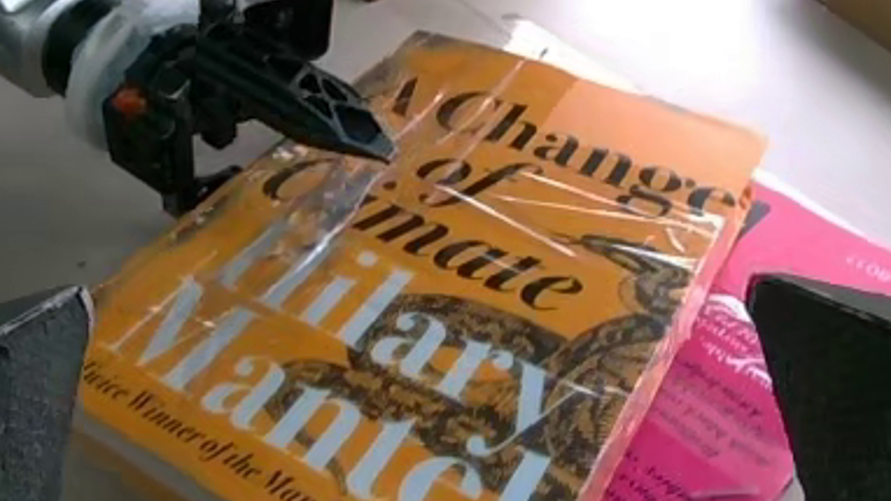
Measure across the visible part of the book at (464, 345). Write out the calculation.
True span: about 15.3 cm
Endpoints: (199, 208), (627, 430)
Apparent span = sqrt((627 - 199)^2 + (430 - 208)^2) = 482 px
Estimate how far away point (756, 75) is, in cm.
46.7
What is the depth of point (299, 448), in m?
0.240
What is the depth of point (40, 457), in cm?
8.6
